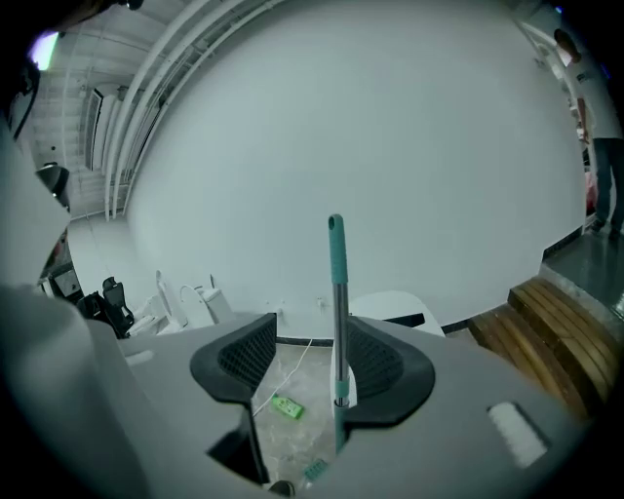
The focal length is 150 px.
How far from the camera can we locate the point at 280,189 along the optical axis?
714mm

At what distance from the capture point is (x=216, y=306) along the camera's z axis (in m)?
0.72

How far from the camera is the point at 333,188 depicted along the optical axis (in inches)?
25.13

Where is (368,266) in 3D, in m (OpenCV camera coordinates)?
(0.273, 0.107, 0.695)

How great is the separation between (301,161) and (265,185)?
0.761 feet

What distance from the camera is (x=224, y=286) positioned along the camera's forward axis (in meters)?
1.05

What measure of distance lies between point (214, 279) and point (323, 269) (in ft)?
3.07

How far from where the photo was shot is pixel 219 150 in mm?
743

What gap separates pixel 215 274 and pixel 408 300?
1.29 m

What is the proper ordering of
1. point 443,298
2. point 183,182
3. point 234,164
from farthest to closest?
point 183,182
point 234,164
point 443,298

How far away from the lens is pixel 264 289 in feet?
3.07

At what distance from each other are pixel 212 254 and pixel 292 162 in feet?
2.94

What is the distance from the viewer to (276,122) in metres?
0.61

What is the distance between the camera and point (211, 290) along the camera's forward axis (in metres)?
0.78

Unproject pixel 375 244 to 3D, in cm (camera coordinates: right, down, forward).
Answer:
(29.4, -0.3, 65.4)

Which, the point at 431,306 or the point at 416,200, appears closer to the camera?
the point at 416,200

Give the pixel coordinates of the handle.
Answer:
(338, 303)

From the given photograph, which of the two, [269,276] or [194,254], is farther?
[194,254]
